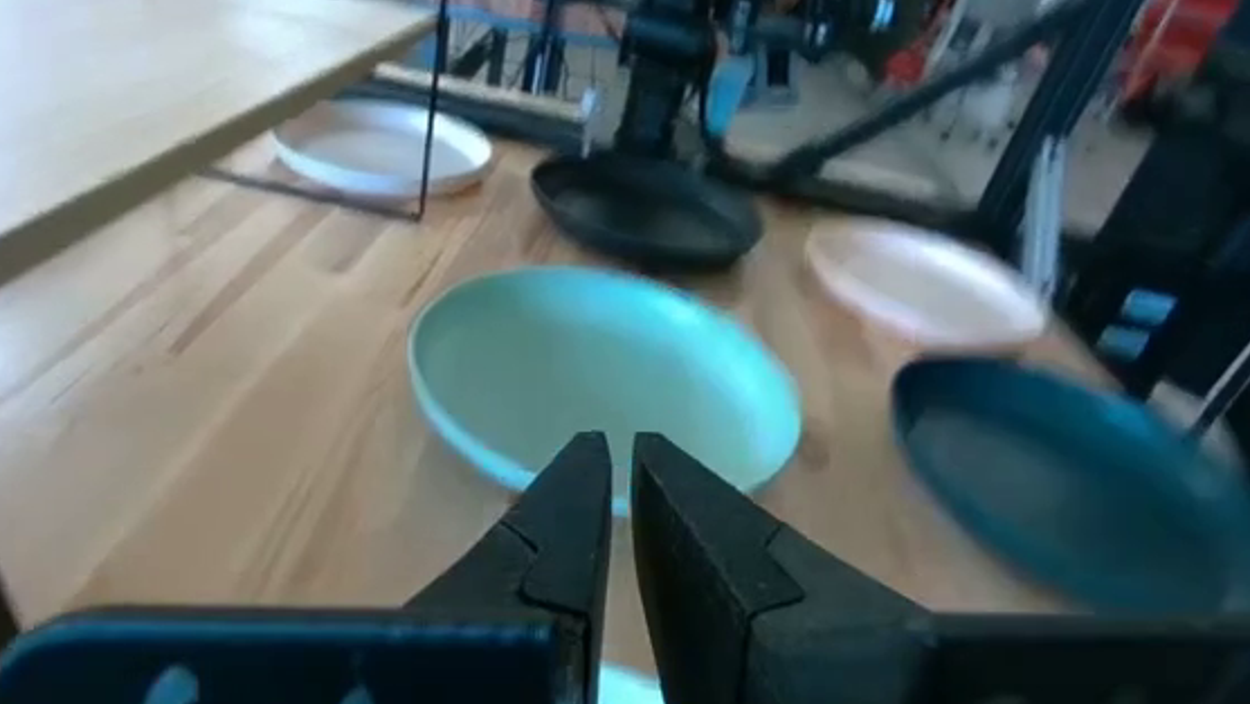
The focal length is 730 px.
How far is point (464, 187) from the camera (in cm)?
61.2
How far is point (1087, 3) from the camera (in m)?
0.67
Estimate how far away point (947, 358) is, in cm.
44.8
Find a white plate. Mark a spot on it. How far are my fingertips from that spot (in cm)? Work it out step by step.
Where the fingertips would meet: pixel (627, 466), depth ≈ 11.0 cm
White plate: pixel (907, 277), depth ≈ 61.4 cm
Forward = object depth - fingertip depth = 61.4 - 11.0 = 50.4 cm
Right of the fingertips ≈ 28.4 cm
Down from the fingertips ≈ -7.1 cm
Straight-line distance = √(forward² + right² + down²) = √(50.4² + 28.4² + (-7.1)²) = 58.3 cm
